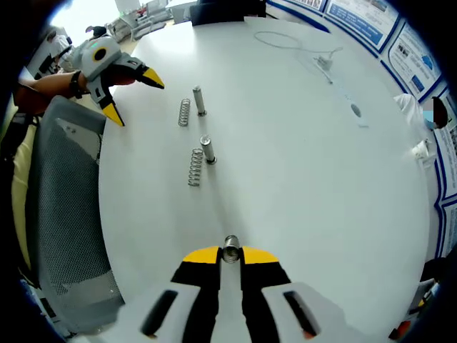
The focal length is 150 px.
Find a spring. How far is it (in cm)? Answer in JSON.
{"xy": [197, 153], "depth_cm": 21.4}
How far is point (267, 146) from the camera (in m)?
0.220
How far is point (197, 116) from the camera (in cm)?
23.2
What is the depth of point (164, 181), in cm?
20.3
